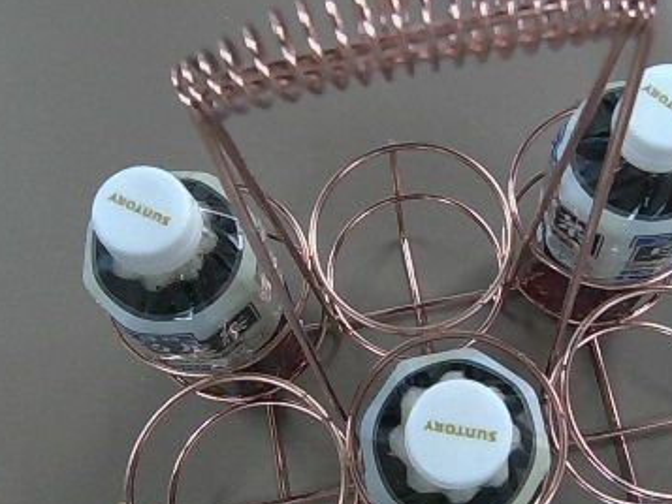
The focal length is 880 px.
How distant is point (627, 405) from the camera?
1.457 ft

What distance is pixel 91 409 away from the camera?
0.474m

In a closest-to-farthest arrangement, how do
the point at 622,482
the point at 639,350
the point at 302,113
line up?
1. the point at 622,482
2. the point at 639,350
3. the point at 302,113

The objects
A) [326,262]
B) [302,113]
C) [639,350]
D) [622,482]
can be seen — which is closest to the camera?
[622,482]

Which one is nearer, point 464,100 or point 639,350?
point 639,350

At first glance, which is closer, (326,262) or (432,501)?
(432,501)

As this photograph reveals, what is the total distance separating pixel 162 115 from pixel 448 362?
295 mm

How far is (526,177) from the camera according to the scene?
1.624 ft

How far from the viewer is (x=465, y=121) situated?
1.675 ft

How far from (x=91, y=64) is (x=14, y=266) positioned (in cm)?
13.0

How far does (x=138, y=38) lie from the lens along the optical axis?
0.551m

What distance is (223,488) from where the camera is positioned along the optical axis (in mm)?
452

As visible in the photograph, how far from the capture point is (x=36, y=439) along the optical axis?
0.471 metres

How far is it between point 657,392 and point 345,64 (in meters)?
0.337

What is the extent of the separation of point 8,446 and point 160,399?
0.266 ft

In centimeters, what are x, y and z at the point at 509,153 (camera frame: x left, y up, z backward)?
(-10.0, 5.7, -50.1)

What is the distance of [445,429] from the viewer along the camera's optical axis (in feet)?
0.876

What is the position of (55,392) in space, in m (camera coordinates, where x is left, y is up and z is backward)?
(0.148, -0.075, -0.479)

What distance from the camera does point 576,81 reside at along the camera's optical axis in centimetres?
51.2

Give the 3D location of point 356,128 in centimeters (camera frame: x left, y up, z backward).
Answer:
(-1.2, 7.2, -51.5)

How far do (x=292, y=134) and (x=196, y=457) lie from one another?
0.191 meters

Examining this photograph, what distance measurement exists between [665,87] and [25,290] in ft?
1.179
